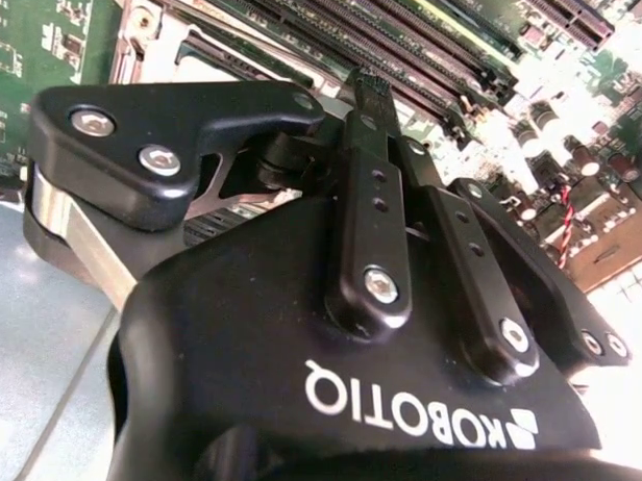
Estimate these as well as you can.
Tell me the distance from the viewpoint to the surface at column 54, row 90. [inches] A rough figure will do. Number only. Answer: 3
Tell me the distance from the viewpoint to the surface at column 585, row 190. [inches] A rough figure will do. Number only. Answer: 7
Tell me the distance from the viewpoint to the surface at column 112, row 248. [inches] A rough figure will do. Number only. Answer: 3
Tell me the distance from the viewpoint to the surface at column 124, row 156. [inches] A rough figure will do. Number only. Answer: 3
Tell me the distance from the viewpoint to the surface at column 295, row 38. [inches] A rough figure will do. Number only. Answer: 6
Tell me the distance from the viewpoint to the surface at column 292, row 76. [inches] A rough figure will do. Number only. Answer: 6
